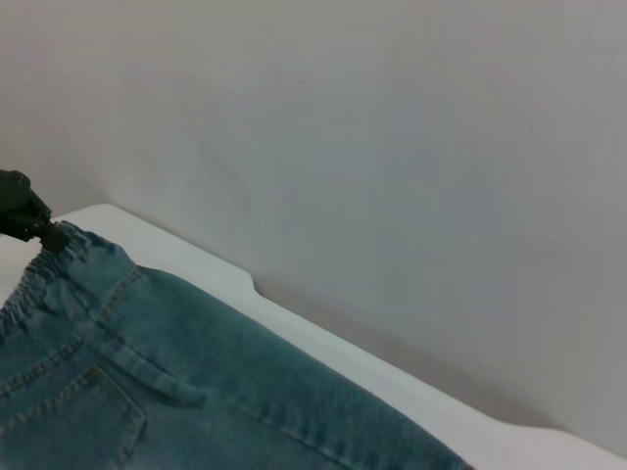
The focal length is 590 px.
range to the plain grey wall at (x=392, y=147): 46.6 cm
